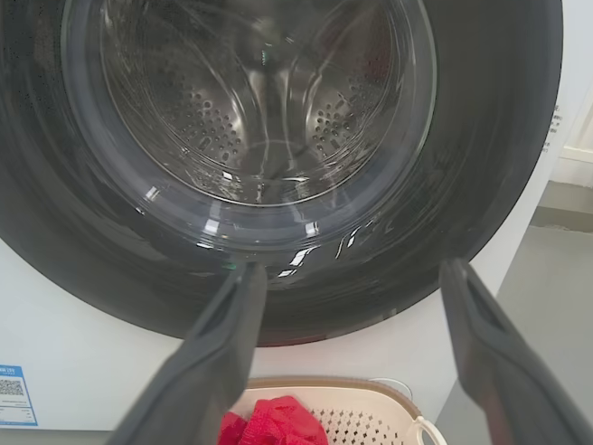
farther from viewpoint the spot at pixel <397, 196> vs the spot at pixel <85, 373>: The spot at pixel <85, 373>.
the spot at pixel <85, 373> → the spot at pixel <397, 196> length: 0.39 meters.
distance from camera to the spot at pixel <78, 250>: 0.39 meters.
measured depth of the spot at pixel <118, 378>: 0.52 meters.
